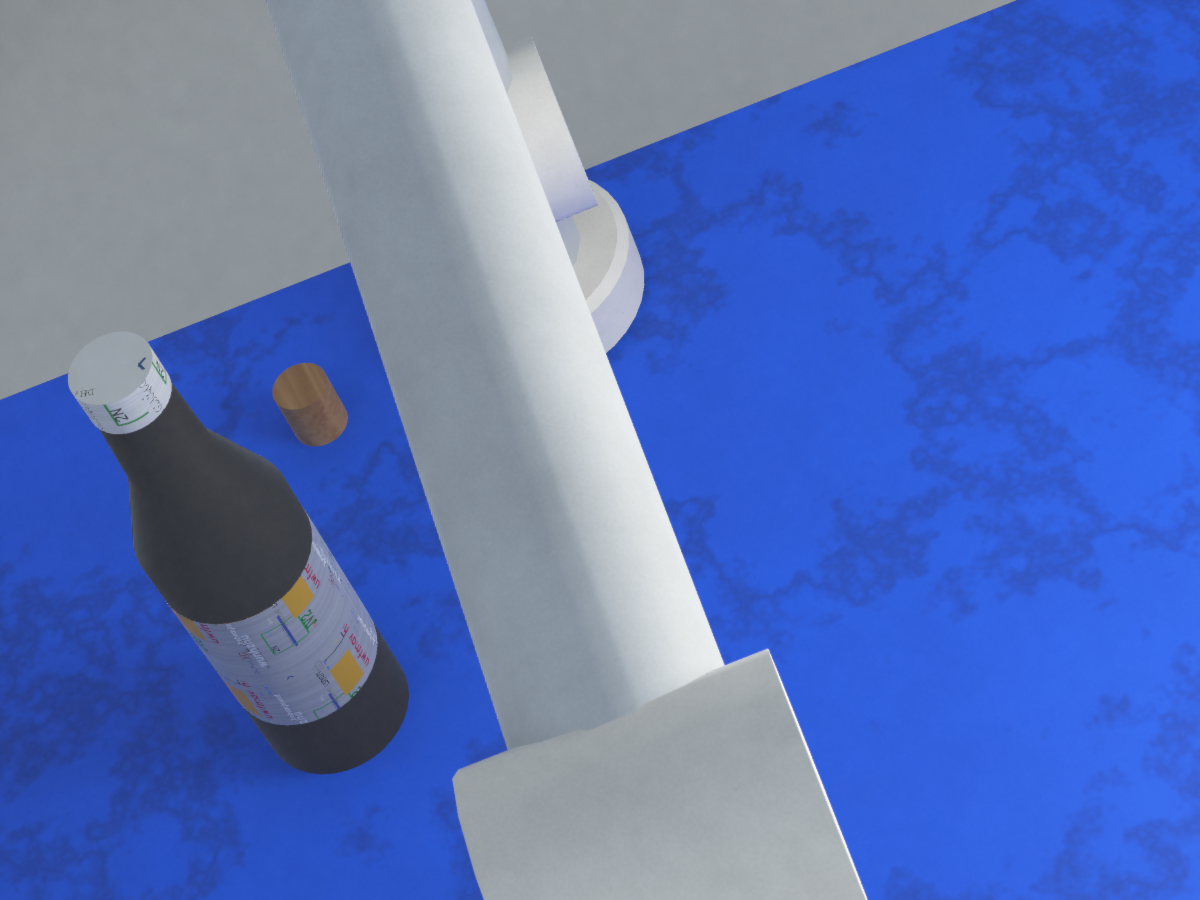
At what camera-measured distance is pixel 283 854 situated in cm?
107.7

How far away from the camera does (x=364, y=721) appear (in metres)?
1.075

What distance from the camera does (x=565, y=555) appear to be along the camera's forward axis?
2.196ft

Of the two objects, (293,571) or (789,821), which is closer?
(789,821)

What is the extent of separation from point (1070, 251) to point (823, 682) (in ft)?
0.717

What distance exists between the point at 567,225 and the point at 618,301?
0.039 meters

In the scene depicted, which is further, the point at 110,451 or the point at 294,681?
the point at 110,451

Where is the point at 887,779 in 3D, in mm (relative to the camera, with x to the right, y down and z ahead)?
(106, 121, 1029)

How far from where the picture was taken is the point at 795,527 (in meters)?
1.103

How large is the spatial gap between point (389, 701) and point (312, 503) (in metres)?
0.121

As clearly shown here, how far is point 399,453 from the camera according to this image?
46.24 inches

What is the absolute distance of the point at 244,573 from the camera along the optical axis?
98.2cm

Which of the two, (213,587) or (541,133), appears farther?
(541,133)

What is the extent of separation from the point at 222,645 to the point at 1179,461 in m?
0.371

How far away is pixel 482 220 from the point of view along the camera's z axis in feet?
2.393

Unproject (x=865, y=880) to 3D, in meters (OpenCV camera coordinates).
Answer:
(0.096, 0.155, 1.008)

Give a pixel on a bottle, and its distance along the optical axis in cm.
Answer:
(243, 568), 98.1 cm

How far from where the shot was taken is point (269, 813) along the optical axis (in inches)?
42.89
